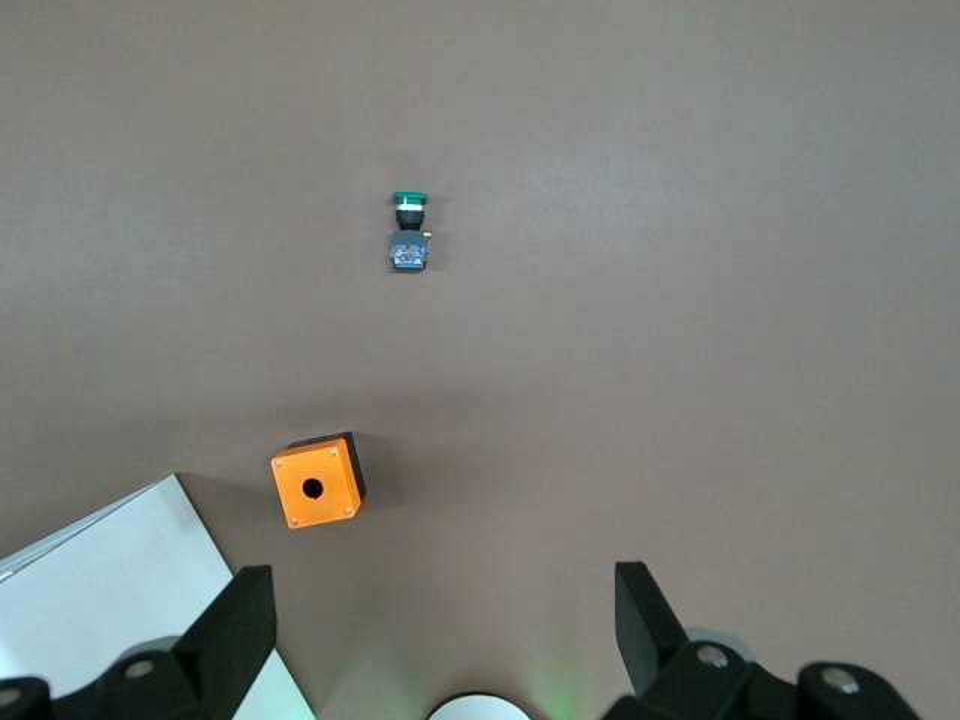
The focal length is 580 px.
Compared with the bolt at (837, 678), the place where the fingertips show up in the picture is higher.
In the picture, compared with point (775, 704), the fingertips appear higher.
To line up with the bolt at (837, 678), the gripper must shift right.
